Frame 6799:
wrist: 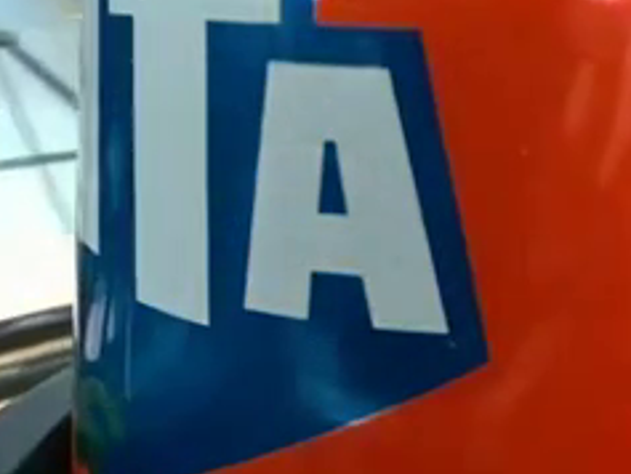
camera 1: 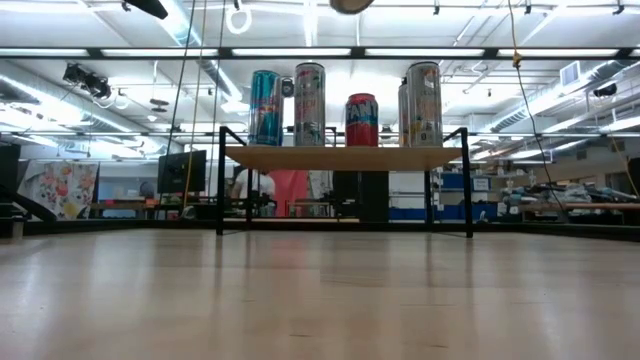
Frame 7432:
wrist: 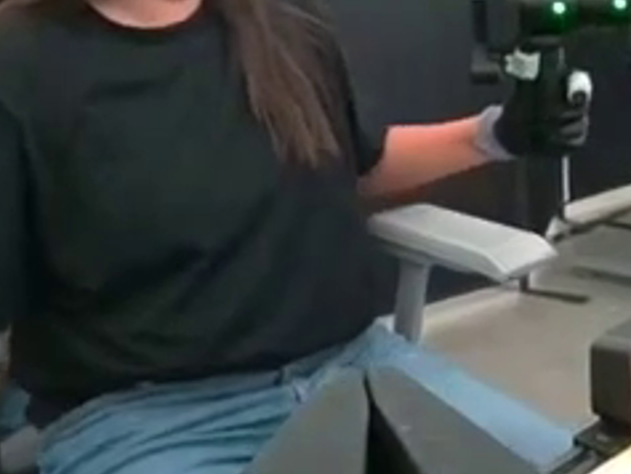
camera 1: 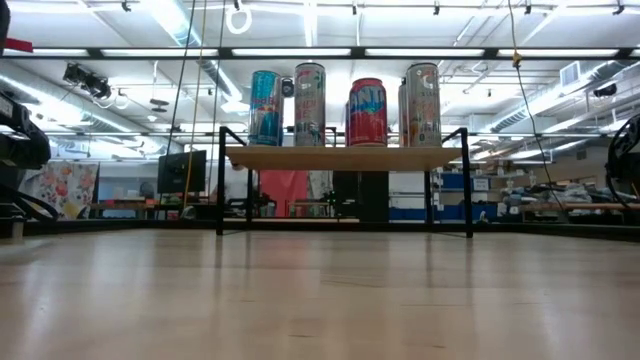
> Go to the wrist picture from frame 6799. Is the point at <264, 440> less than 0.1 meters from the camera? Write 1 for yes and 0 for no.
1
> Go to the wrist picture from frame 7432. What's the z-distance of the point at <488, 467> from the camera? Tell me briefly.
It's about 0.076 meters away.
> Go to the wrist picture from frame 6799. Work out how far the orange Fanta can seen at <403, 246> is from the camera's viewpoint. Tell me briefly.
0.060 meters, roughly.
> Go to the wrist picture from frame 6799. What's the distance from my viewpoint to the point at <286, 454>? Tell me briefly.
Looks like 0.065 meters.
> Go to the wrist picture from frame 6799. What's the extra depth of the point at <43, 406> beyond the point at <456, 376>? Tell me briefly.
0.027 meters more distance.
